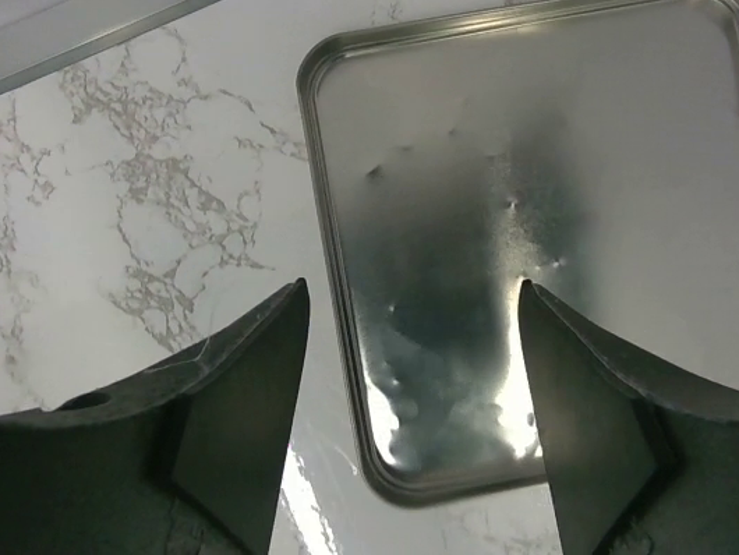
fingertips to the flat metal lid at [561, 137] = 111 mm
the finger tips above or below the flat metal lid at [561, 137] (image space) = below
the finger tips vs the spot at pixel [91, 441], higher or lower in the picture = higher
